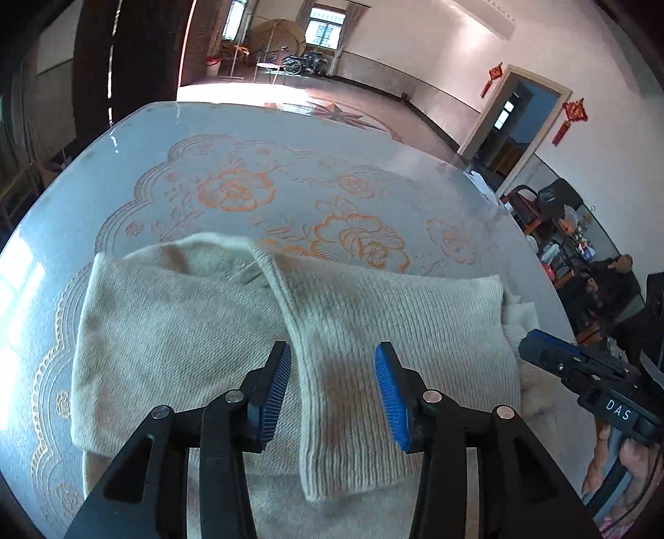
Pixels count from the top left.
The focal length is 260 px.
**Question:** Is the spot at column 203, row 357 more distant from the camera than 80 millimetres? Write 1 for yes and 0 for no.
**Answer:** 1

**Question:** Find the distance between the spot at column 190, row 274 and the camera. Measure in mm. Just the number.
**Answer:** 183

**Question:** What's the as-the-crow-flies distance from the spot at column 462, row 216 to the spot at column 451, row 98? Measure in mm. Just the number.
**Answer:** 5759

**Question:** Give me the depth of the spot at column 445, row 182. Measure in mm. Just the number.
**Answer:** 501

